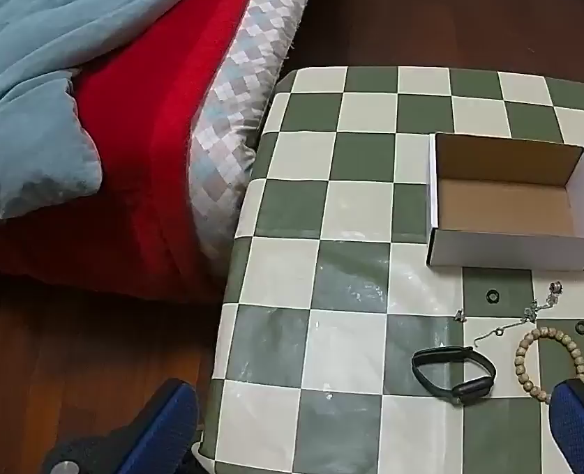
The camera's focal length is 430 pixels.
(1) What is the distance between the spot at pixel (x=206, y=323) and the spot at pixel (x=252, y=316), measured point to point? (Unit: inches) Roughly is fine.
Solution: Roughly 21 inches.
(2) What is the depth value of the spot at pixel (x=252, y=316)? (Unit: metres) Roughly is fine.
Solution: Roughly 0.43 metres.
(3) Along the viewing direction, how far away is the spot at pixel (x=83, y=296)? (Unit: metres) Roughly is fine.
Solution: Roughly 1.03 metres.
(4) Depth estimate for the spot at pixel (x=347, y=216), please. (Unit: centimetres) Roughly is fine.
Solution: Roughly 47 centimetres.
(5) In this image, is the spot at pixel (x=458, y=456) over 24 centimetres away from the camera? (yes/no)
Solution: Yes.
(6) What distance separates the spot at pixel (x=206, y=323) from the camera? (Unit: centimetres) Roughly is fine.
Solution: Roughly 93 centimetres.
